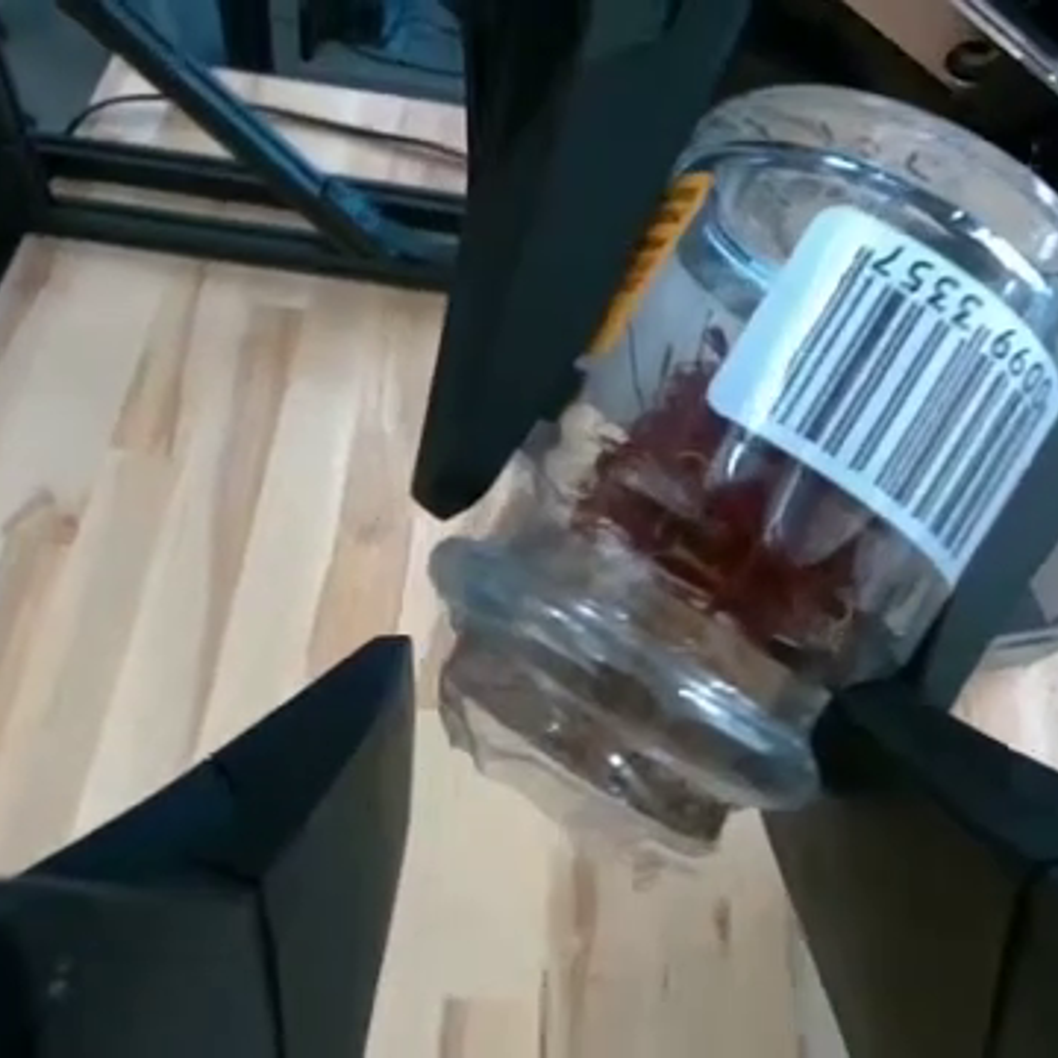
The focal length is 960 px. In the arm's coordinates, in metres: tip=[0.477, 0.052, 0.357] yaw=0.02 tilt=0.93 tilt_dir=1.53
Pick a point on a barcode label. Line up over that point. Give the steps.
Barcode label: at (889, 377)
Where the gripper would land: (602, 687)
Gap right in the image ≈ 0.014 m
Gap up in the image ≈ 0.005 m
Image right, in the arm's axes = (cos(yaw), sin(yaw)) = (cos(0.02), sin(0.02)) = (1.000, 0.020)
Image up, in the arm's axes = (-sin(yaw), cos(yaw)) = (-0.020, 1.000)
Move = gap right · image right + gap up · image up = 0.014 · (1.000, 0.020) + 0.005 · (-0.020, 1.000) = (0.014, 0.005) m
Target = tip + move = (0.477, 0.052) + (0.014, 0.005) = (0.491, 0.057) m
Length of the move = √(0.014² + 0.005²) = 0.015 m
Lined up before moving (within 0.02 m)? 0.015 < 0.02, so yes
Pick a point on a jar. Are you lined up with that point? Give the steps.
Jar: at (862, 318)
Where the gripper would land: (602, 687)
Gap right in the image ≈ 0.012 m
Gap up in the image ≈ 0.008 m
Image right, in the arm's axes = (cos(yaw), sin(yaw)) = (cos(0.02), sin(0.02)) = (1.000, 0.020)
Image up, in the arm's axes = (-sin(yaw), cos(yaw)) = (-0.020, 1.000)
Move = gap right · image right + gap up · image up = 0.012 · (1.000, 0.020) + 0.008 · (-0.020, 1.000) = (0.012, 0.008) m
Target = tip + move = (0.477, 0.052) + (0.012, 0.008) = (0.489, 0.060) m
Length of the move = √(0.012² + 0.008²) = 0.014 m
Lined up (within 0.02 m)? 0.014 < 0.02, so yes
